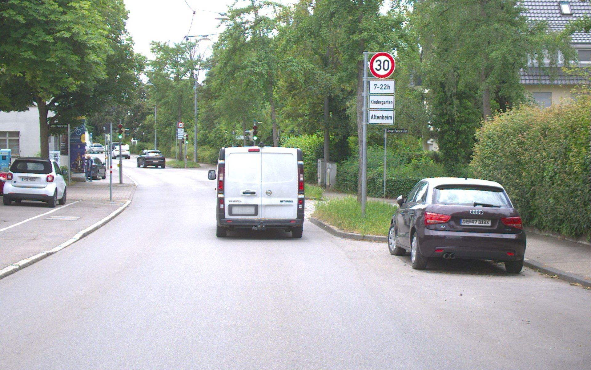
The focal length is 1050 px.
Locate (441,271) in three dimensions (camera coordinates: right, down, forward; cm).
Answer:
(225, 136, 1603)

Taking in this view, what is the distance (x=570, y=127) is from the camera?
20.6 meters

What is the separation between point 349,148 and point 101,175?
49.3 ft

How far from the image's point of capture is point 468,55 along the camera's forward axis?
114ft

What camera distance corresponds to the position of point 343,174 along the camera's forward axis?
53.3 metres

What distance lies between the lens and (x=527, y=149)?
23.1 meters

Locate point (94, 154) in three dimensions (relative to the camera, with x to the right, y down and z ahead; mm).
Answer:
(-11052, -1441, 58495)

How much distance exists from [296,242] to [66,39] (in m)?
19.6

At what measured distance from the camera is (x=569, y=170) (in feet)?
65.2

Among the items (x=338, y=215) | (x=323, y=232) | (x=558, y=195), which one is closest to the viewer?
(x=558, y=195)

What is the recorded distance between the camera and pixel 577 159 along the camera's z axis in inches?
774

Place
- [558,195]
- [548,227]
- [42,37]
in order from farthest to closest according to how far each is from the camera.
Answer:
[42,37] → [548,227] → [558,195]

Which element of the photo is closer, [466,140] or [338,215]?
[338,215]

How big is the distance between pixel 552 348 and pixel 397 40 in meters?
18.8

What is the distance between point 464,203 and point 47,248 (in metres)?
8.07

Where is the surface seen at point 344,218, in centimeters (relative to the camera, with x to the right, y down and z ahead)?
(121, 88, 2501)

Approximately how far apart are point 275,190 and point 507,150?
644 cm

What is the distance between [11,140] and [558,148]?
49.4m

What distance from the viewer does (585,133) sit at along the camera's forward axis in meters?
19.4

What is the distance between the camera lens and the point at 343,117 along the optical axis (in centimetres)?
5436

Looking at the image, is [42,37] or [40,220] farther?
[42,37]

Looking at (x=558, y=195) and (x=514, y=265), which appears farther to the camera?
(x=558, y=195)

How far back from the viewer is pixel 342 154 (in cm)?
5666
